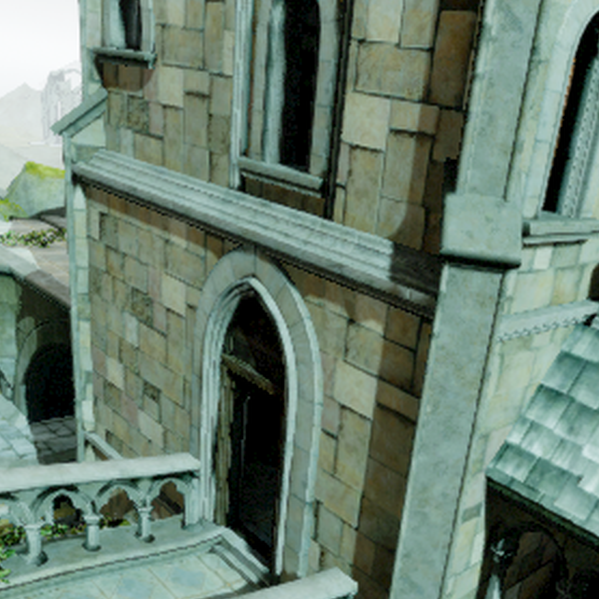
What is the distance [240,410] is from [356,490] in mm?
2447

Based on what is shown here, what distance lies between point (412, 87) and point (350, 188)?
1.21 m

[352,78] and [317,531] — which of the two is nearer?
[352,78]

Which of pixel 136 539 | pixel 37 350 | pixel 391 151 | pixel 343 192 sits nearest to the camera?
pixel 391 151

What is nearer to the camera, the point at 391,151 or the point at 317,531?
the point at 391,151

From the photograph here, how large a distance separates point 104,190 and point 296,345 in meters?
4.76

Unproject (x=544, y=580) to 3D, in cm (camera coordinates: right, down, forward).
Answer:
(364, 419, 940)

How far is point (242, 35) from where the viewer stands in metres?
8.37

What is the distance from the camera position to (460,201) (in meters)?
5.84

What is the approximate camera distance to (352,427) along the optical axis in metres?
7.22

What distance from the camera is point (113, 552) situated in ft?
28.6

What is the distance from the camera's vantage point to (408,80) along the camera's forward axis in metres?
6.48

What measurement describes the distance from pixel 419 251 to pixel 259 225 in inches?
89.1

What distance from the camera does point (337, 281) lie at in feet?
23.4

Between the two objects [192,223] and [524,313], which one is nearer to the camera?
[524,313]

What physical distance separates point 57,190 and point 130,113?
20153 mm

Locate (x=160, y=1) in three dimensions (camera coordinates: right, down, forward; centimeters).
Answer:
(-163, -363, 962)

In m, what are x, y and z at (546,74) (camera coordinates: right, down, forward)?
(2.17, -1.92, 6.05)

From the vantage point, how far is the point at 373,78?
6820mm

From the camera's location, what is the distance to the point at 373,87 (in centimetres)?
683

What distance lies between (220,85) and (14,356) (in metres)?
17.0

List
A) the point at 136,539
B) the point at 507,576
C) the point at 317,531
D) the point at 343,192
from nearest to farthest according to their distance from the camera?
the point at 343,192 < the point at 317,531 < the point at 507,576 < the point at 136,539

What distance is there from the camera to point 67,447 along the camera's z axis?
21851 millimetres
